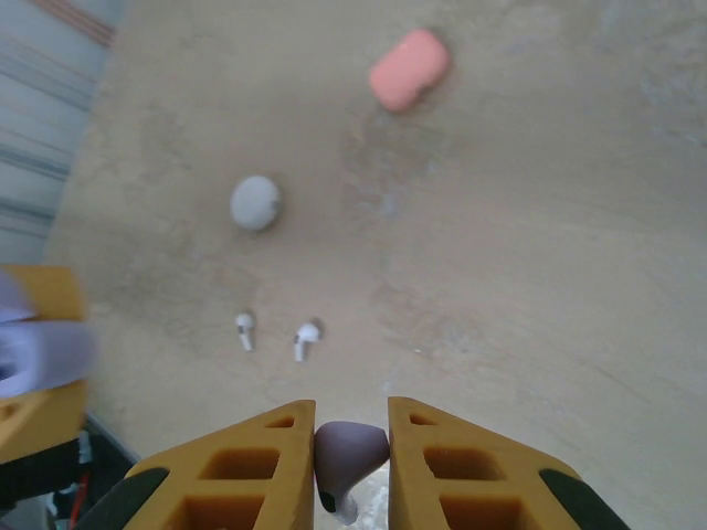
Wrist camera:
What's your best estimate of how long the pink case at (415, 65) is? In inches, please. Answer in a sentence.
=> The longest visible dimension of the pink case at (415, 65) is 2.3in.
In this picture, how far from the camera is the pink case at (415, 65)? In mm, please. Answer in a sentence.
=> Relative to the camera, the pink case at (415, 65) sits at a depth of 318mm.
